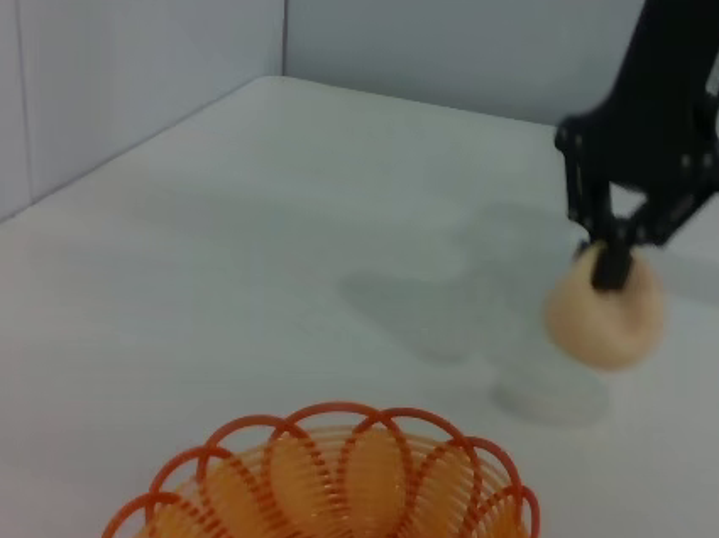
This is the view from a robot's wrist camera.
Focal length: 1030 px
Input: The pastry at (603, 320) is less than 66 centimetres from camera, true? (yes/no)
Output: yes
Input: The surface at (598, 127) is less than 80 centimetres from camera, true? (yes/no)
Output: yes
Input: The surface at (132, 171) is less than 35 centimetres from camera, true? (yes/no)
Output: no
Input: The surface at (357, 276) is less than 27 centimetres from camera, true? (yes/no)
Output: no
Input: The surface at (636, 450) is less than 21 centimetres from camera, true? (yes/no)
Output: no
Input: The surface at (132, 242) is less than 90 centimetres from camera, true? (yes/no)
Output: yes
